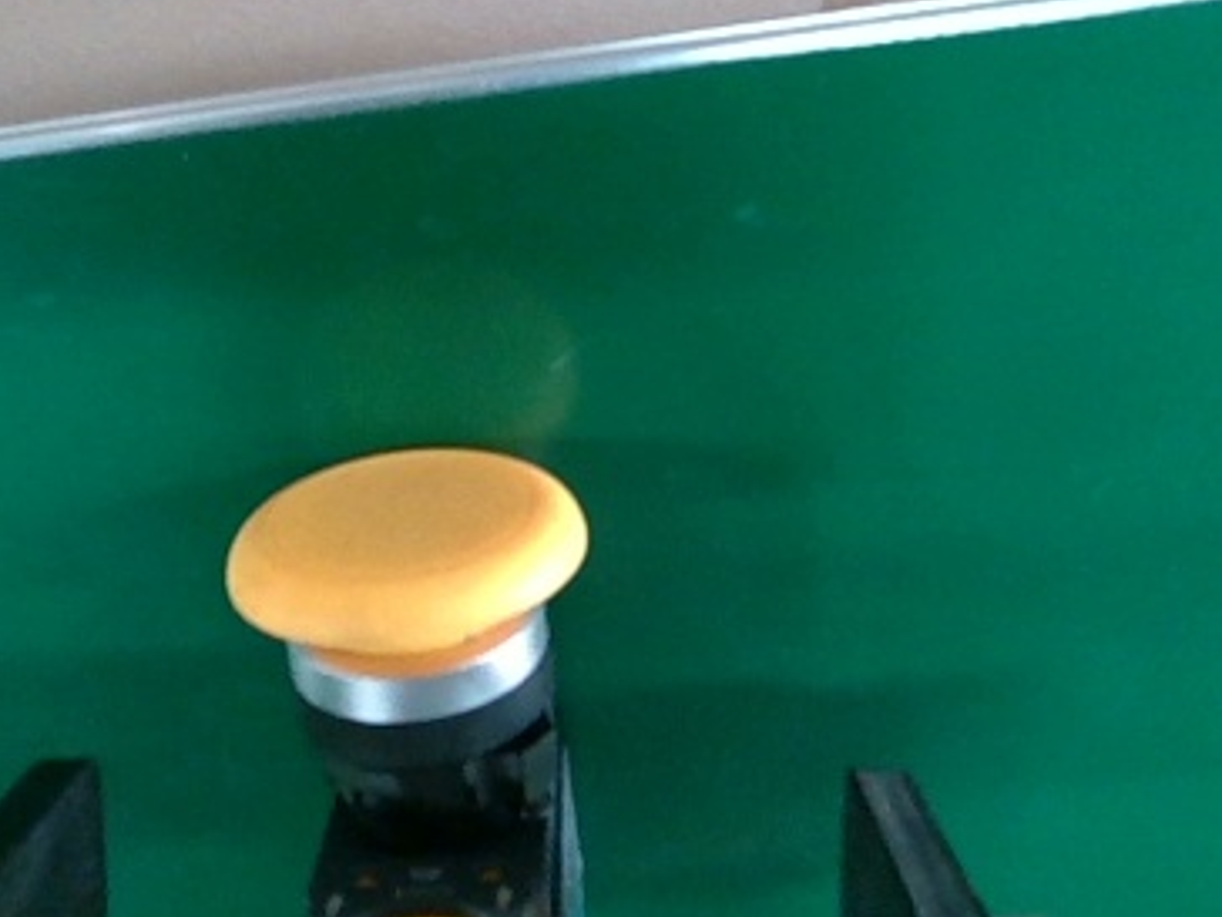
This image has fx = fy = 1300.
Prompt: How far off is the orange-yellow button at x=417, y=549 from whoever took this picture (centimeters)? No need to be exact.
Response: 14

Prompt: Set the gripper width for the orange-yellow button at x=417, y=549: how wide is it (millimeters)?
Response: 38

